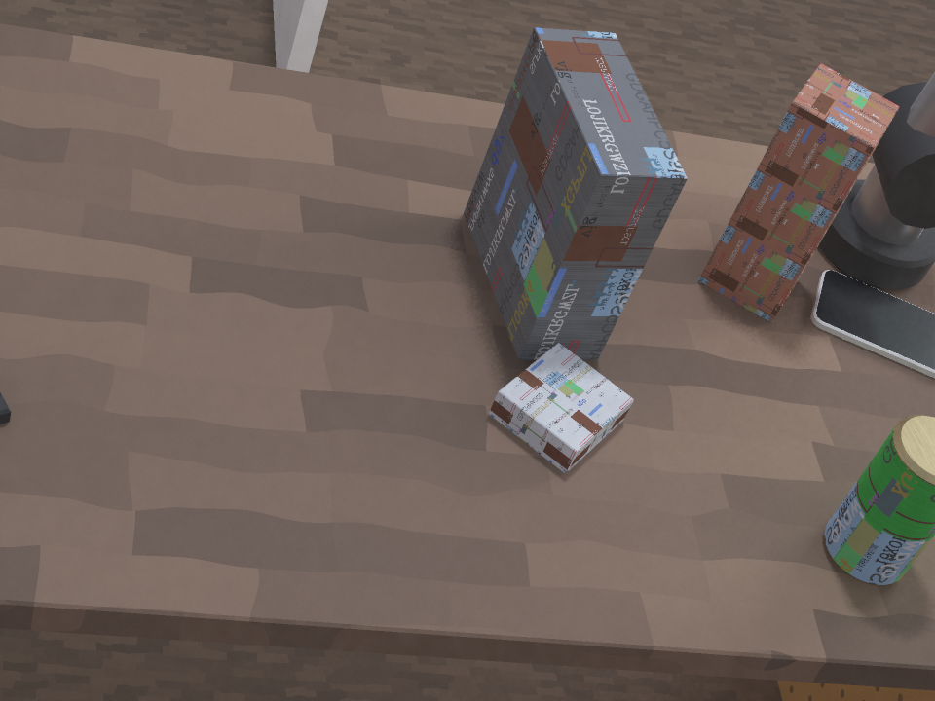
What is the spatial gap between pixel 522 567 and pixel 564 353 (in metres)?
0.189

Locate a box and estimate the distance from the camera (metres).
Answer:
(571, 193), 1.222 metres

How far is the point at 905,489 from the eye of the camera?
3.883 ft

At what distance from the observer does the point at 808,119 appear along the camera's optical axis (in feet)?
4.275

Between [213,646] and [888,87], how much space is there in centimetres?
181.2

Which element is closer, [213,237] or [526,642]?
[526,642]

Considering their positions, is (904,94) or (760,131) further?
(760,131)

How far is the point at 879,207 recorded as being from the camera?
1.471 metres

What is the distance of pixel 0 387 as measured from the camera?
115.4cm

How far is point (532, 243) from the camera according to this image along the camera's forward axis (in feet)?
4.213

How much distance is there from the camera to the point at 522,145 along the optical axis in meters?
1.299

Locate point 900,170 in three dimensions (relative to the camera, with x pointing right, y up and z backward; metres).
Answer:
(0.354, 0.147, -1.410)

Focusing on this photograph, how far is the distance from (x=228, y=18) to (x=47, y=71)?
1.403m

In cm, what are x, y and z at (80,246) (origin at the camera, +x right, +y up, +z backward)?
(-28.3, 7.6, -126.3)

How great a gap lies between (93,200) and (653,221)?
0.421 metres

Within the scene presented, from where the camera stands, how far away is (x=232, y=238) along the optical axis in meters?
1.314

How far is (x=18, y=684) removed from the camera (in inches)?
72.87

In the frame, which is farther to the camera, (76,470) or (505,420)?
(505,420)
